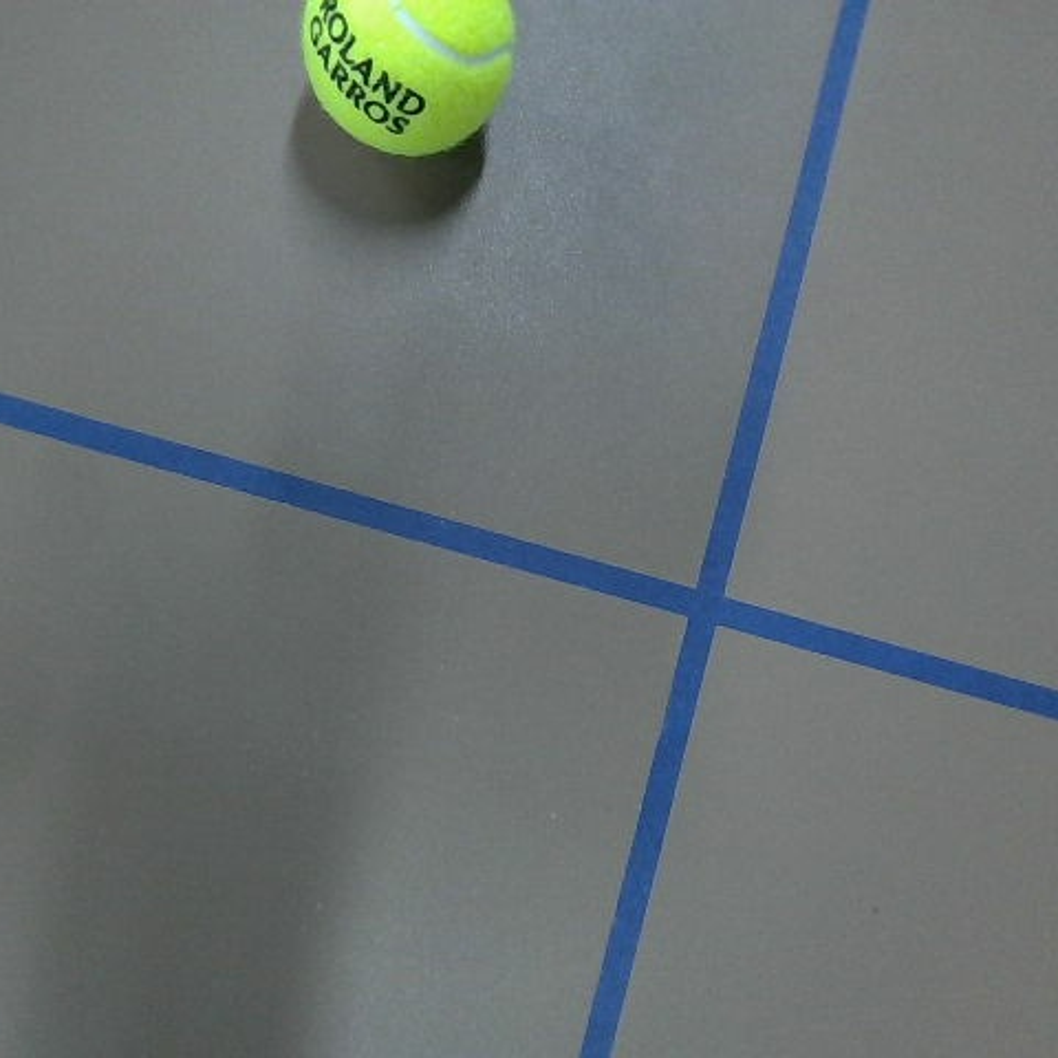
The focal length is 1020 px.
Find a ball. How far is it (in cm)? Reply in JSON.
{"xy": [411, 76], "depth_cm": 30.9}
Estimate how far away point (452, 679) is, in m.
0.35
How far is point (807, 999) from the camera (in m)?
0.35
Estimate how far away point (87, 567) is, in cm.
34.2
